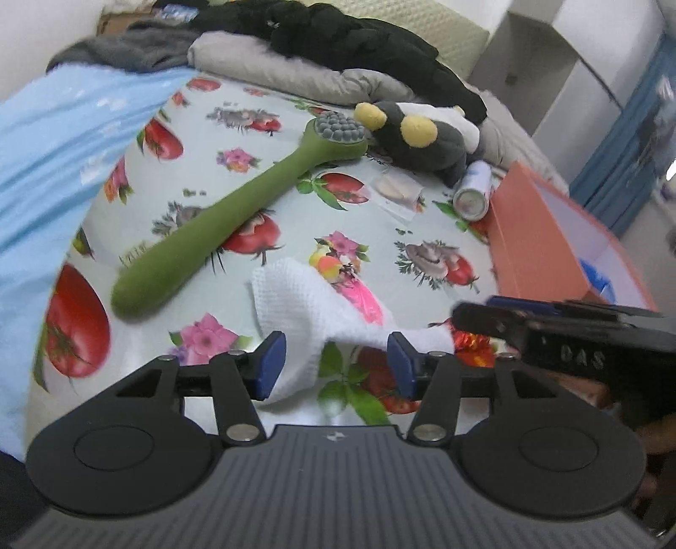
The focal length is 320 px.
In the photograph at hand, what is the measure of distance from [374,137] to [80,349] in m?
0.57

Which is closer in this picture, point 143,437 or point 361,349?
point 143,437

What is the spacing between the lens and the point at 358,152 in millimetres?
470

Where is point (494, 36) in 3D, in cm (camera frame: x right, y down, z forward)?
(110.2, -161.5, 157.3)

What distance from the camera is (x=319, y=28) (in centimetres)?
59.5

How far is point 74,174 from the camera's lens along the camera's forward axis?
24.7 centimetres

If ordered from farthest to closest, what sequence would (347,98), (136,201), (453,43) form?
(453,43), (347,98), (136,201)

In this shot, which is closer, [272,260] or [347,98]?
[272,260]

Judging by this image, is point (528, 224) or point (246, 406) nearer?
point (246, 406)

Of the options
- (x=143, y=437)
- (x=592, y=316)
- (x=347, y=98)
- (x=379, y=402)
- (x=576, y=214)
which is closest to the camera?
(x=143, y=437)

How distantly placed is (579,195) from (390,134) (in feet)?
8.18

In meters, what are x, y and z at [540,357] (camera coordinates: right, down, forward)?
(0.098, 0.044, 0.126)

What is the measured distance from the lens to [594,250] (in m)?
0.52

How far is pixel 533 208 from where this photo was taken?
372 mm

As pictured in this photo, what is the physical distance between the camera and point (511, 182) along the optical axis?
469mm

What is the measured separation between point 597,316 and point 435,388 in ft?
0.56

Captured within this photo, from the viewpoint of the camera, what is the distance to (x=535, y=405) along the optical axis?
6.0cm

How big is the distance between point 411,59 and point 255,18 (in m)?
0.43

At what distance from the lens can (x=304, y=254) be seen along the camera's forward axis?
308mm

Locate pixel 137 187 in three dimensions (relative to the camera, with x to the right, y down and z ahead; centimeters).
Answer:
(-19.6, -7.7, 25.8)

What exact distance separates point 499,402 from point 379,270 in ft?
0.87

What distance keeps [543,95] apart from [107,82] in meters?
2.38

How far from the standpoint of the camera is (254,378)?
0.10 metres
